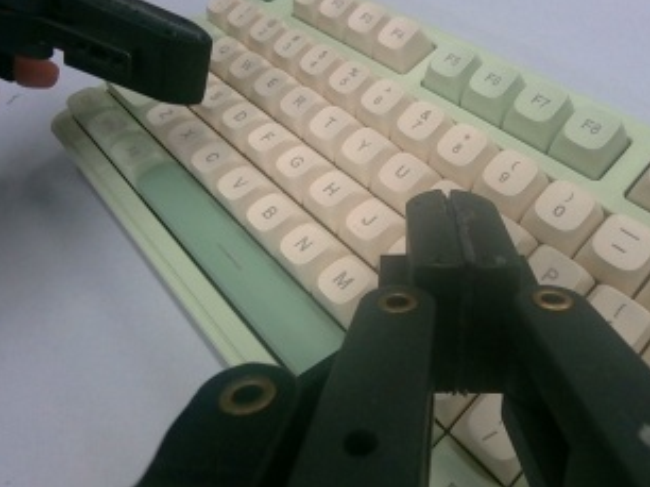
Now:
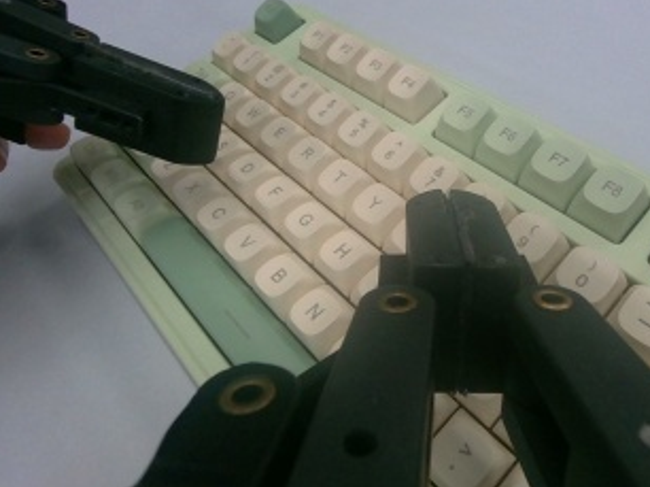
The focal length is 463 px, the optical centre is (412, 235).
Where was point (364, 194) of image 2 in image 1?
[353, 138]
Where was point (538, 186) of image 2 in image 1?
[521, 127]
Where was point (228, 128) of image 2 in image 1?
[222, 81]
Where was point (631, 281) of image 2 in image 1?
[607, 212]
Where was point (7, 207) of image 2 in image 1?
[6, 162]
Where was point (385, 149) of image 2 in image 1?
[374, 96]
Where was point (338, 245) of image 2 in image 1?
[328, 184]
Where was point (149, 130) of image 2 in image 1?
[143, 68]
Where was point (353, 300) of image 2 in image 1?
[340, 235]
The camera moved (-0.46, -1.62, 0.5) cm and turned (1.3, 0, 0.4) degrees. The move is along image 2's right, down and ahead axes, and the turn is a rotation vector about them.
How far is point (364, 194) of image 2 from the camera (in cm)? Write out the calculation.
In image 1: (353, 138)
Lens distortion: small
With the camera's turn undone = (353, 138) rotated by (-1.3, 0, -0.4) degrees = (353, 149)
Shift in y = 149 - 194 = -45 px
Pixels from centre = 149 - 235 = -86 px
Depth = (focal length * move down - pixels from centre * move ahead) / shift = (463 * (-1.62) - (-86) * 0.5) / (-45) = (-750.06 - (-43)) / (-45) = -707.06 / (-45) = 15.7 cm
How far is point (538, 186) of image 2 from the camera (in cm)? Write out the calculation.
In image 1: (521, 127)
Lens distortion: small
With the camera's turn undone = (521, 127) rotated by (-1.3, 0, -0.4) degrees = (520, 137)
Shift in y = 137 - 186 = -49 px
Pixels from centre = 137 - 235 = -98 px
Depth = (focal length * move down - pixels from centre * move ahead) / shift = (463 * (-1.62) - (-98) * 0.5) / (-49) = (-750.06 - (-49)) / (-49) = -701.06 / (-49) = 14.3 cm
